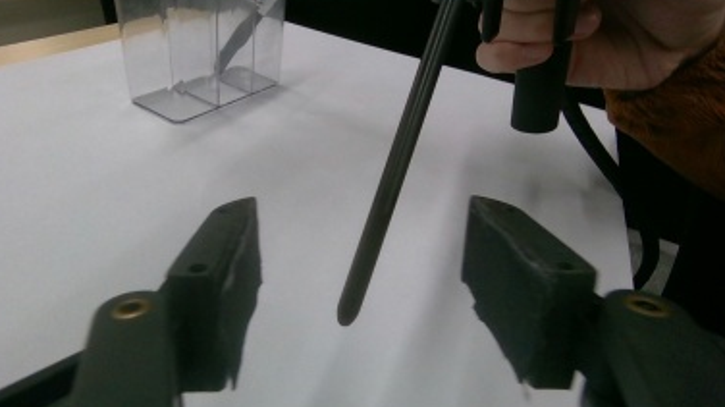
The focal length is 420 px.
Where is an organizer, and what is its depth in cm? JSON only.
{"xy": [201, 22], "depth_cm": 29.2}
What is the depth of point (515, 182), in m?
0.32
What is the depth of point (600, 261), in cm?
26.0
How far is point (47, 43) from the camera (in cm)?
46.4
